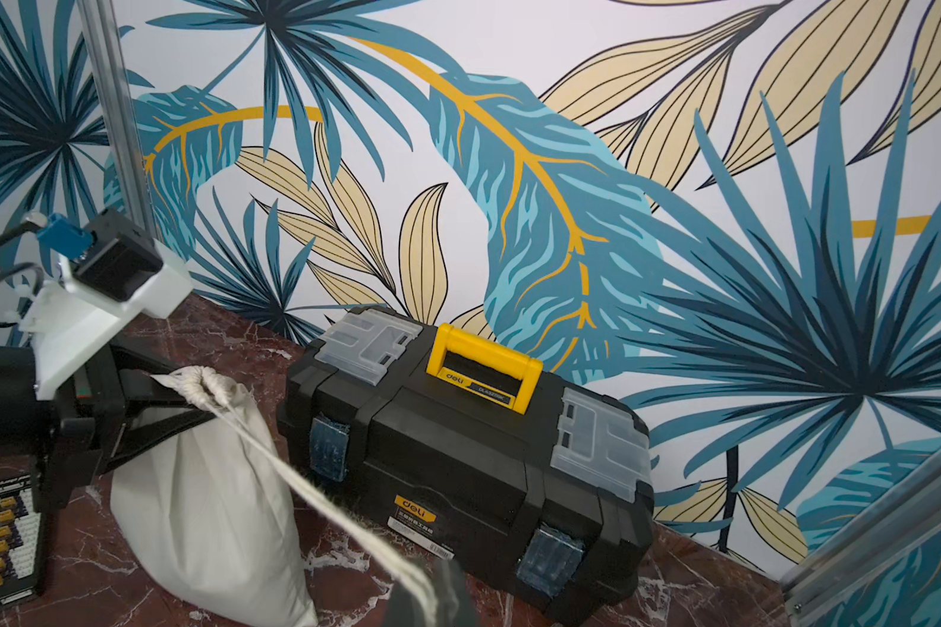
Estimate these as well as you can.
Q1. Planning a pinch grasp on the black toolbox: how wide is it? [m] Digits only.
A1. 0.242

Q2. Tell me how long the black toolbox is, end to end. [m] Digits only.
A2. 0.388

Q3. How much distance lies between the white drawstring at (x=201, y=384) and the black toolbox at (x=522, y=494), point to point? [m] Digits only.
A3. 0.292

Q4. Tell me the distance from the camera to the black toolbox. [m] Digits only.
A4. 0.383

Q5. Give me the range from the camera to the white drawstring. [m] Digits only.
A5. 0.296

